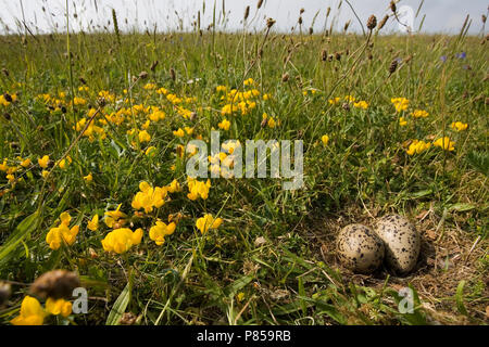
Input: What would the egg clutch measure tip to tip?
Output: 7.2 centimetres
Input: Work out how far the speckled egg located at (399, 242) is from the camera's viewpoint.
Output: 29.2 centimetres
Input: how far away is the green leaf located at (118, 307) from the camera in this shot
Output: 22.0 centimetres
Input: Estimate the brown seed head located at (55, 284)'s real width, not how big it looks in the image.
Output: 1.2 centimetres
